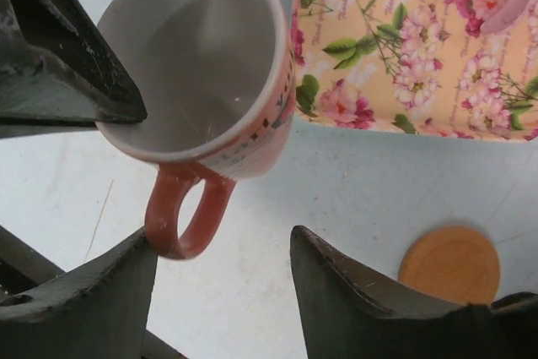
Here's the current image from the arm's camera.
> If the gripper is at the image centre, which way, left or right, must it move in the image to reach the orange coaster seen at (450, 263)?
Right.
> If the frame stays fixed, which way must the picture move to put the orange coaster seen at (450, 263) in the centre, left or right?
Left.
